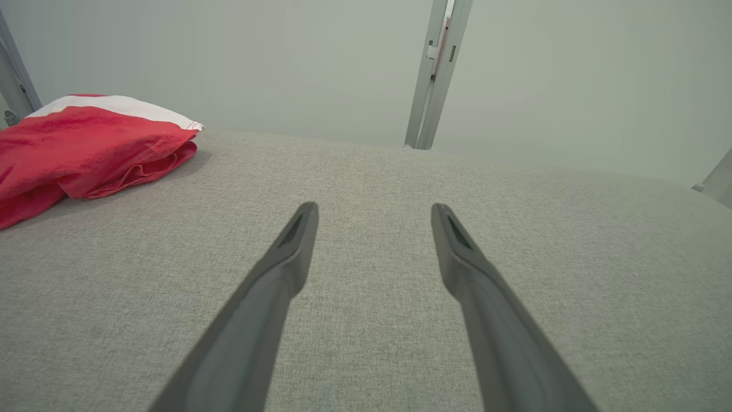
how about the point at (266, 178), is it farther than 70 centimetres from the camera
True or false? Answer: false
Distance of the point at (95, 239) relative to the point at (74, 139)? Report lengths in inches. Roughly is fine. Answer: Best guess: 5 inches.
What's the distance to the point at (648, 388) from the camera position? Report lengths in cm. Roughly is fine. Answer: Depth: 18 centimetres.
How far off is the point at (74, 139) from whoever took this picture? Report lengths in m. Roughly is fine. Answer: 0.26 metres or so.
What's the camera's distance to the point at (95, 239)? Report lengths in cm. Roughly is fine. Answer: I'd say 23 centimetres.
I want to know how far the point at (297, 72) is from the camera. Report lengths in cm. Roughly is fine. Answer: 67 centimetres, roughly.
